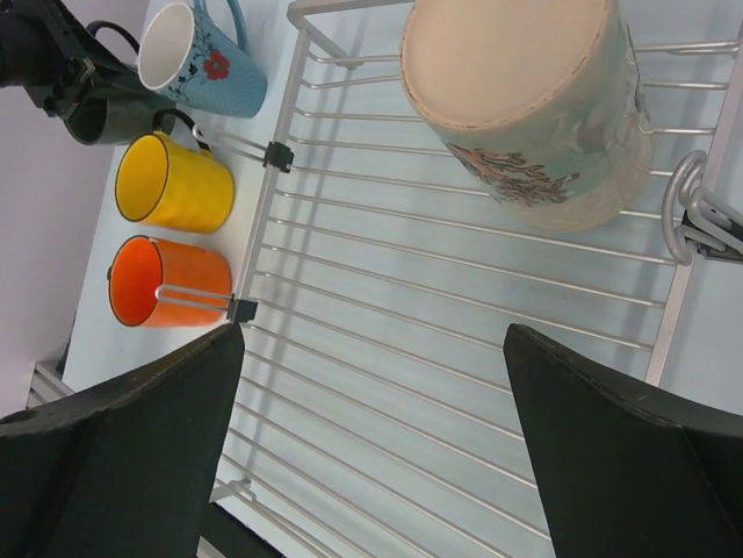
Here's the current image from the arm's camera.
Q1. If this photo were flipped horizontally, which side would the cup be on, right or left?
a. right
b. left
A1. a

Q2. Looking at a transparency of this image from the side where it reads correctly, is the dark grey mug to the right or left?
a. right
b. left
A2. b

Q3. After mirroring the image top-to-bottom, on which side of the gripper, left or right, would the cup sit?
a. right
b. left
A3. b

